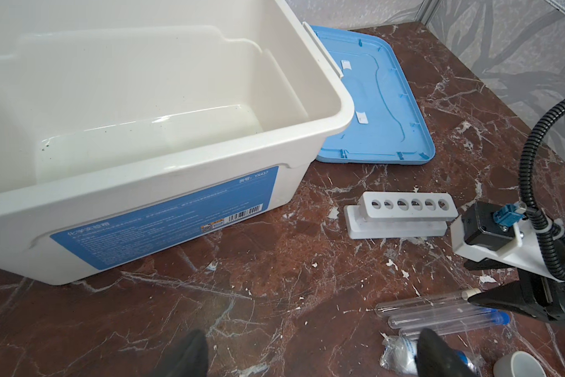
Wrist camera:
**I need the distance from the fingertips to the big white plastic bin at pixel (131, 179).**
14.8 cm

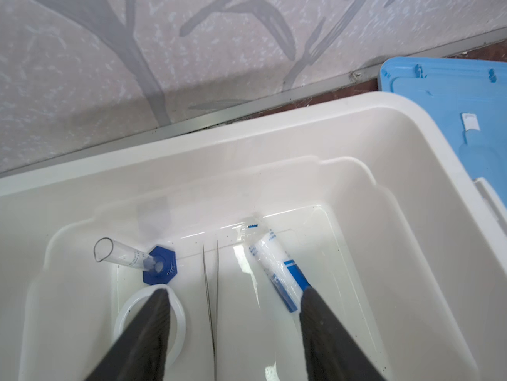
**I need the distance from the fingertips to the white cup at pixel (180, 319).**
19.3 cm

